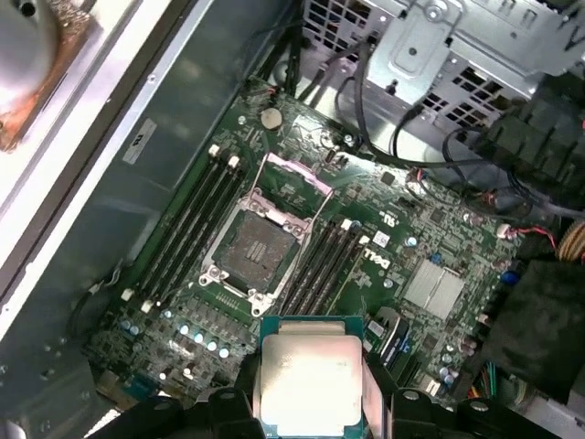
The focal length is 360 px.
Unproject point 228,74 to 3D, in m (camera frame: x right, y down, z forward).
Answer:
(-0.053, -0.126, 0.303)

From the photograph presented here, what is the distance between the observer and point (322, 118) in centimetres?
34.4

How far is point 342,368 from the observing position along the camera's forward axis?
15.1 centimetres

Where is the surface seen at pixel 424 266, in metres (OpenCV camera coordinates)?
(0.121, 0.038, 0.329)

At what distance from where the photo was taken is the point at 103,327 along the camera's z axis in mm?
326

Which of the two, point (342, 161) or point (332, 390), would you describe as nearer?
point (332, 390)

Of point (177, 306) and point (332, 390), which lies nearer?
point (332, 390)

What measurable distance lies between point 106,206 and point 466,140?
332 millimetres

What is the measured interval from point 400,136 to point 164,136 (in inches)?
8.87

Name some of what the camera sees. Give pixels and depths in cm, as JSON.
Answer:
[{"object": "black socket", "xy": [257, 251], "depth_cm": 33.2}, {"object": "cpu", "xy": [310, 385], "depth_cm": 15.1}]

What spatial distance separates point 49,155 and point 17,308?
0.227 m

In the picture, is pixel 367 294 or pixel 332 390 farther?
pixel 367 294

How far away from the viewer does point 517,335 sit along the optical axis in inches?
11.10

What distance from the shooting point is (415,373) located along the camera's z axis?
1.070 feet

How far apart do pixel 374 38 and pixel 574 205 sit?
20.8 cm

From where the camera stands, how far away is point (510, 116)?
27.4 centimetres

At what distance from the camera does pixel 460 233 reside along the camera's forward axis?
0.343 meters

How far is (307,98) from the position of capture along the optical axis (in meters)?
0.357
